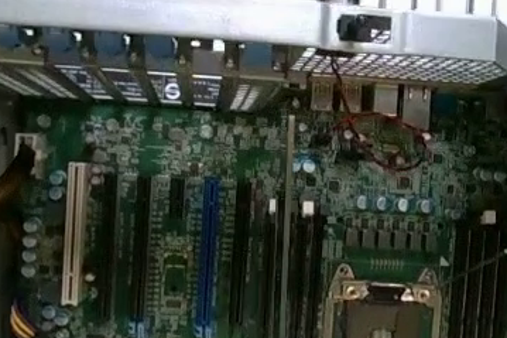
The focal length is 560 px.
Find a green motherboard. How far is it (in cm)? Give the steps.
Location: (188, 242)
Endpoints: (21, 273), (449, 267)
Size in the image = sqrt((449 - 21)**2 + (273 - 267)**2) = 428 px
Actual size ~ 27.1 cm
Depth = focal length * actual size / size in the image = 560 * 27.1 / 428 = 35.5 cm
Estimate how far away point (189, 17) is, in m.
0.197
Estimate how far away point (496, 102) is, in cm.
35.8
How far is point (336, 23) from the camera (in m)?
0.201
